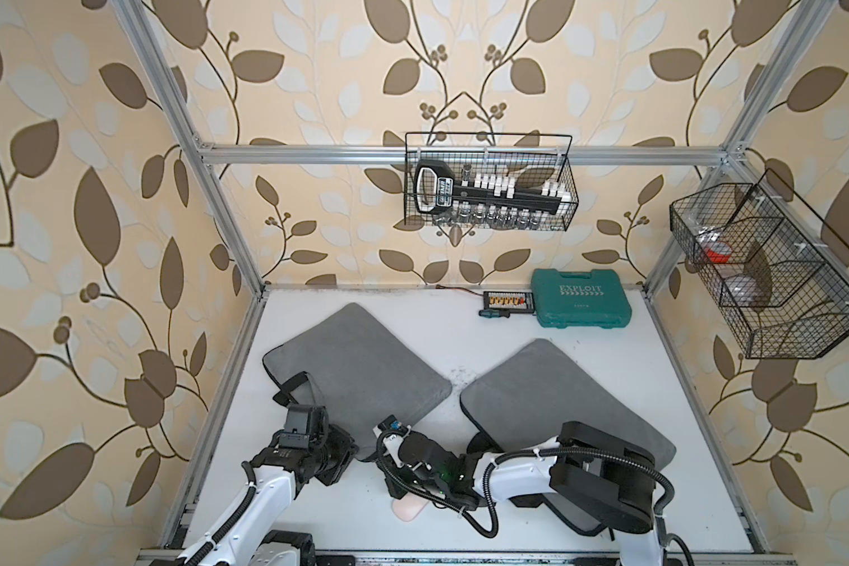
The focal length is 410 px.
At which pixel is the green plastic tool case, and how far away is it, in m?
(598, 299), 1.143 m
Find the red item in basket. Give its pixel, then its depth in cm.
(717, 252), 82.3 cm
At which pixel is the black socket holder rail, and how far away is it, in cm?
(435, 191), 86.8 cm
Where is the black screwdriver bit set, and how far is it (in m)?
(496, 304), 1.173 m
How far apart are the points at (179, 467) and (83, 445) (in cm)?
29.3
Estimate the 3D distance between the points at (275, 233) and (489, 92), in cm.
65.0
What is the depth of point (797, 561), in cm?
77.6
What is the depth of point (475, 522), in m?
0.65
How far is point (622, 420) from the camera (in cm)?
94.1
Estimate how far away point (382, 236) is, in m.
1.13
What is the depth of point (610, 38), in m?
0.78
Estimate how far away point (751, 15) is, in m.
0.75
